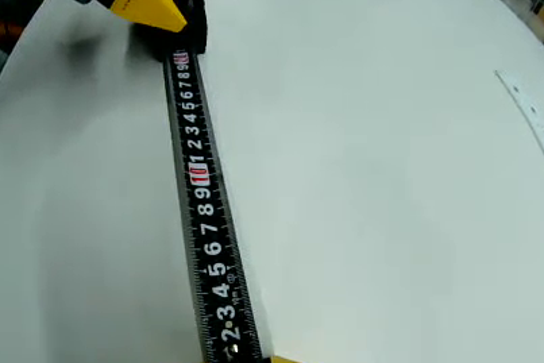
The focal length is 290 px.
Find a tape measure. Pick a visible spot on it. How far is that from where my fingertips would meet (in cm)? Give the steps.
Where the fingertips would meet: pixel (248, 347), depth ≈ 12.5 cm
Tape measure: pixel (220, 297), depth ≈ 11.3 cm
Forward = object depth − fingertip depth = 11.3 − 12.5 = -1.2 cm
Right of the fingertips ≈ -1.2 cm
Down from the fingertips ≈ -2.9 cm
Total distance = √(forward² + right² + down²) = √((-1.2)² + (-1.2)² + (-2.9)²) = 3.4 cm
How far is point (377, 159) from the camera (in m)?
0.16
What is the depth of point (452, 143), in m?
0.17
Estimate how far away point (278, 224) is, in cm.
14.6
